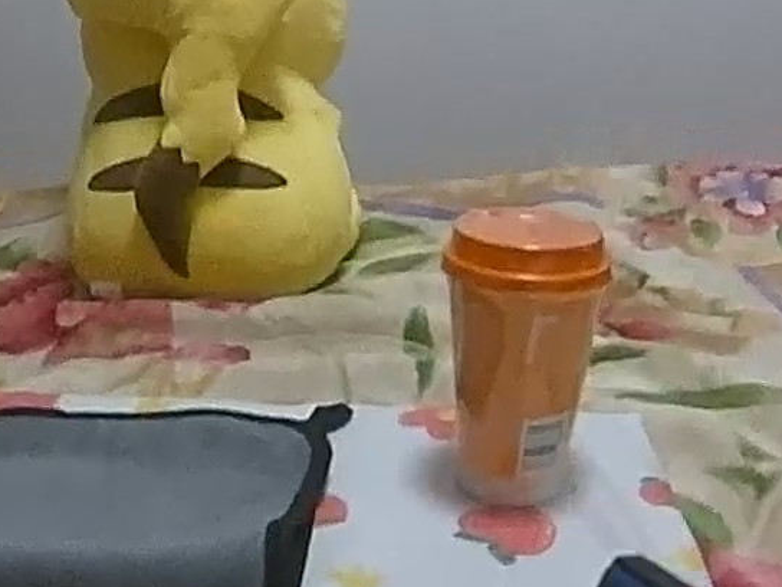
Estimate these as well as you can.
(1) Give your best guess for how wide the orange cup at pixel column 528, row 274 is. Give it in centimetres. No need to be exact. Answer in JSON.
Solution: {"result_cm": 7}
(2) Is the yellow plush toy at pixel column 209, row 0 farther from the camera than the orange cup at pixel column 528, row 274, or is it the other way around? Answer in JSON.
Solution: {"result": "yellow plush toy"}
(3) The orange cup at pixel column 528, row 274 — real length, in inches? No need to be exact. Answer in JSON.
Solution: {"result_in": 6}
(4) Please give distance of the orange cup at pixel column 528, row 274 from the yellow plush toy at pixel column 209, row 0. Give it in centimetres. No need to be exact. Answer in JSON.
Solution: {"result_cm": 39}
